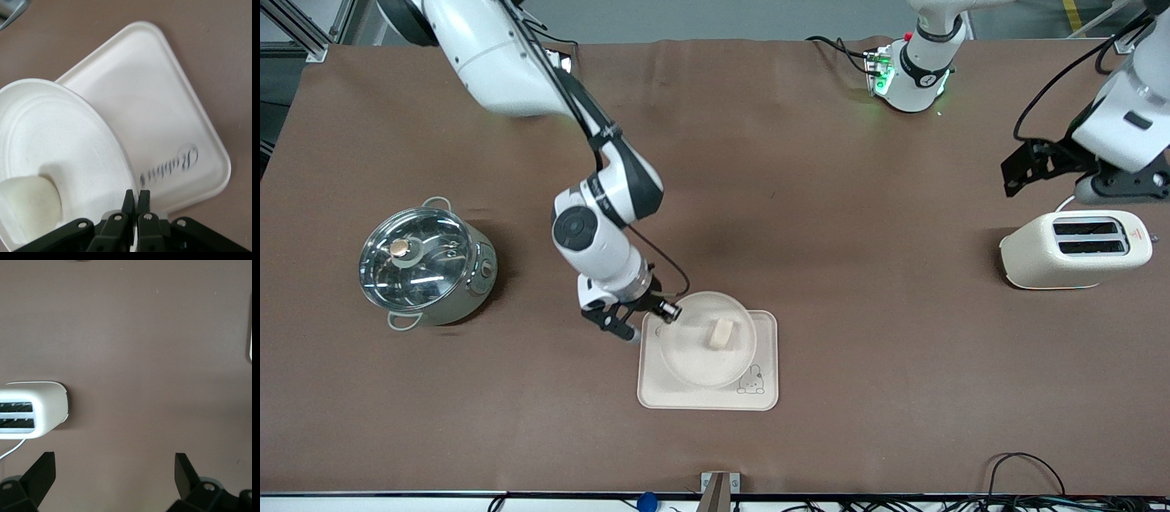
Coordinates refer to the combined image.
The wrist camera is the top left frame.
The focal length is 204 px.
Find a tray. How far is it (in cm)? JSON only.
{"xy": [161, 120], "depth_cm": 24.8}
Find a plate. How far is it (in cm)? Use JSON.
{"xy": [40, 136], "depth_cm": 18.0}
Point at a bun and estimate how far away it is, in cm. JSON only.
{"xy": [27, 201], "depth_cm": 17.0}
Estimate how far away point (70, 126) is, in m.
0.17
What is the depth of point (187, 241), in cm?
9.9
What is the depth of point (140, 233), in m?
0.10
